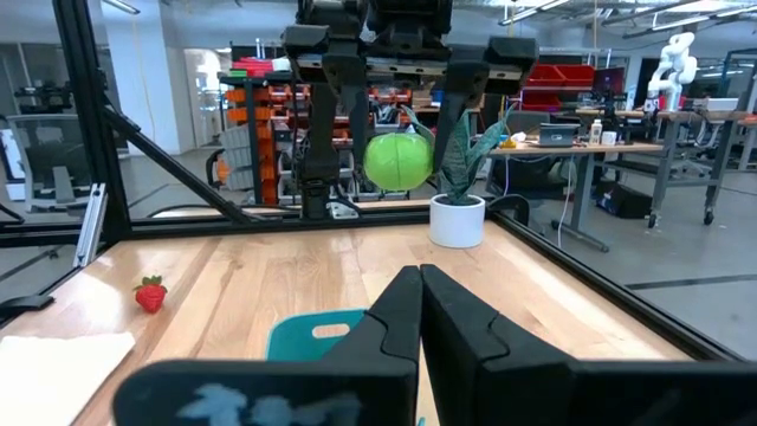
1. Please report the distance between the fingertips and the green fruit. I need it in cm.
17.6
